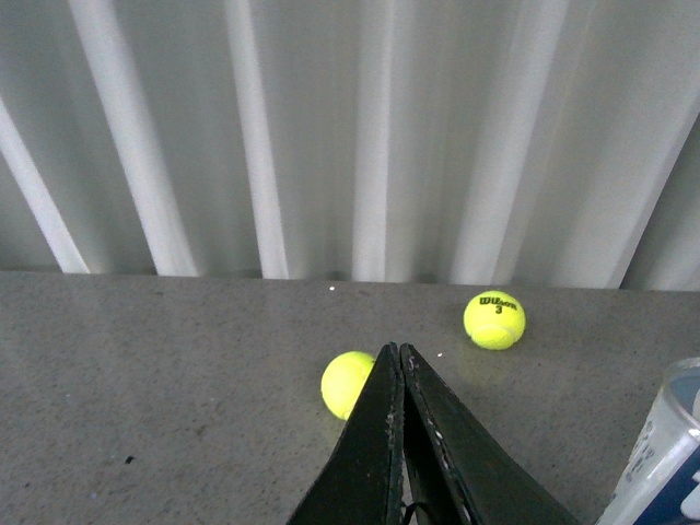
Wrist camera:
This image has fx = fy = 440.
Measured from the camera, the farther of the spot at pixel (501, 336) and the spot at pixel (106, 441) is the spot at pixel (501, 336).
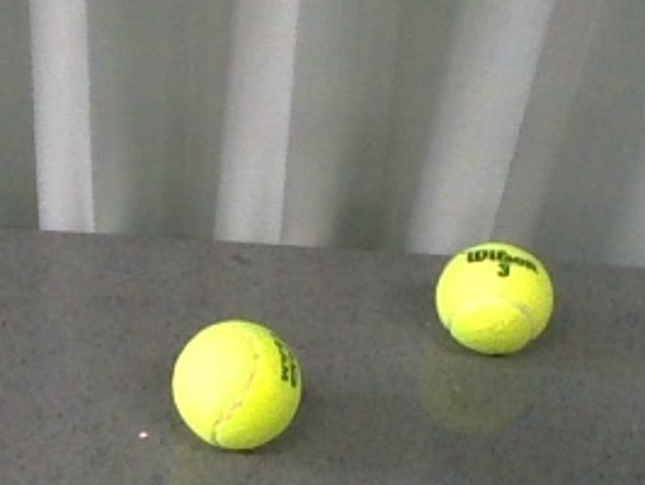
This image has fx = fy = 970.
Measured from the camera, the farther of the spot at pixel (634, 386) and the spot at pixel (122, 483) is the spot at pixel (634, 386).
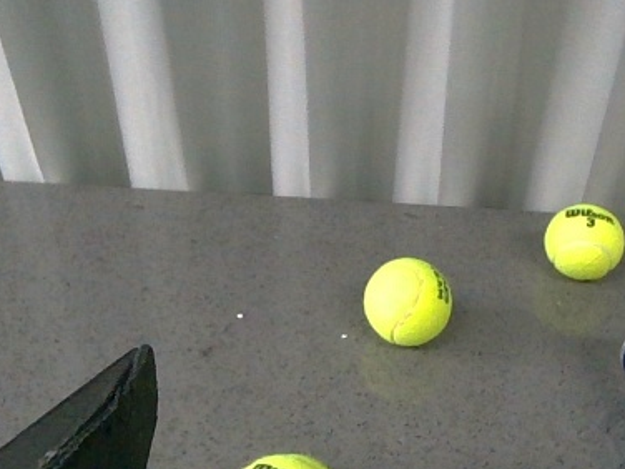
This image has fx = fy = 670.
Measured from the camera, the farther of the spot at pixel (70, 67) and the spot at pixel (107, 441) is the spot at pixel (70, 67).
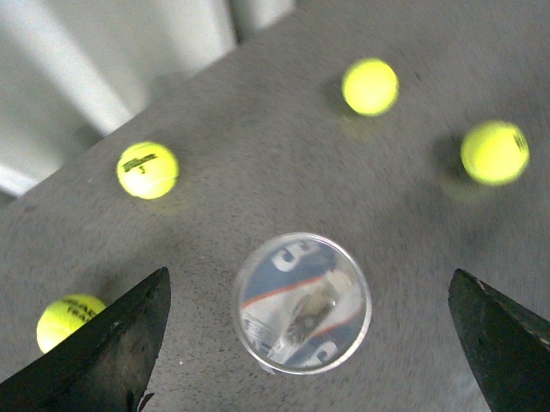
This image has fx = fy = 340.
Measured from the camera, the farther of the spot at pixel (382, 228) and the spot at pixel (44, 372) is the spot at pixel (382, 228).
